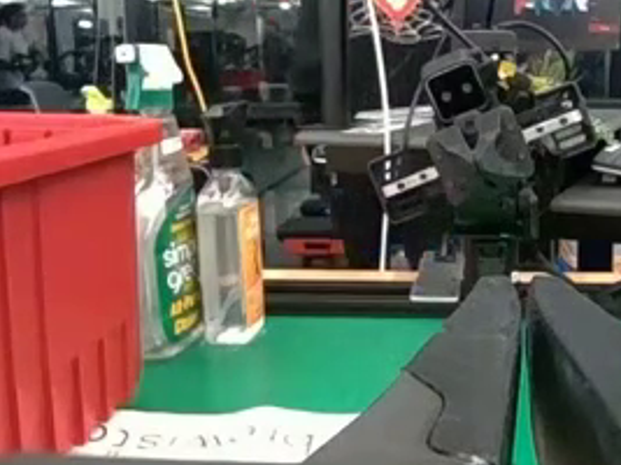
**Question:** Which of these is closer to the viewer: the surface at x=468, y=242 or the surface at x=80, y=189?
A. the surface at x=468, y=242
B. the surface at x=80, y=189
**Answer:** B.

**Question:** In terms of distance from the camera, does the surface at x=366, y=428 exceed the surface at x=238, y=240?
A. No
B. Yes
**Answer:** A.

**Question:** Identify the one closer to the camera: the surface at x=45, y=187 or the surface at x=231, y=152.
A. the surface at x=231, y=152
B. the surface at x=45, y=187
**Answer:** B.

